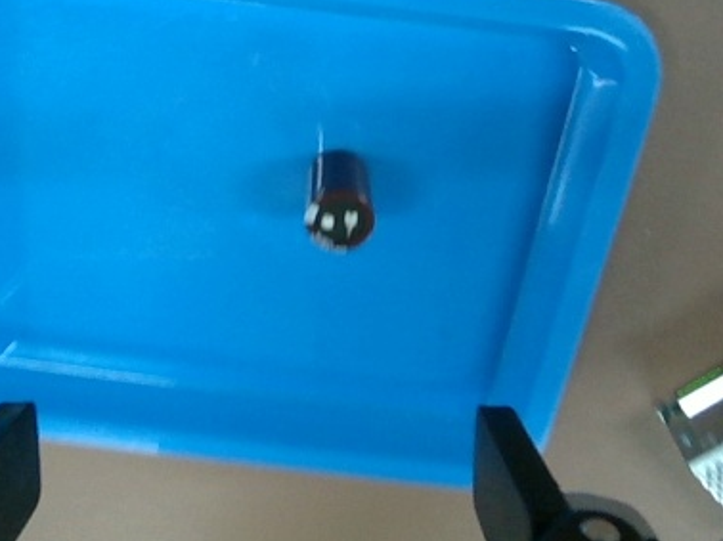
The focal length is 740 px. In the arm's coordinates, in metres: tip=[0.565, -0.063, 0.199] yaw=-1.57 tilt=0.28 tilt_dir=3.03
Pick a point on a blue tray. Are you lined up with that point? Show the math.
Blue tray: at (111, 109)
Where the gripper would land: (292, 144)
Offset right in the picture ≈ -0.085 m
Offset up in the picture ≈ 0.018 m
Picture right, in the arm's axes = (cos(yaw), sin(yaw)) = (cos(-1.57), sin(-1.57)) = (0.001, -1.000)
Picture up, in the arm's axes = (-sin(yaw), cos(yaw)) = (1.000, 0.001)
Move = offset right × picture right + offset up × picture up = -0.085 × (0.001, -1.000) + 0.018 × (1.000, 0.001) = (0.018, 0.085) m
New position = tip + move = (0.565, -0.063) + (0.018, 0.085) = (0.583, 0.022) m
Distance to move = √(0.018² + 0.085²) = 0.087 m
Lined up (within 0.02 m)? 0.087 ≥ 0.02, so no
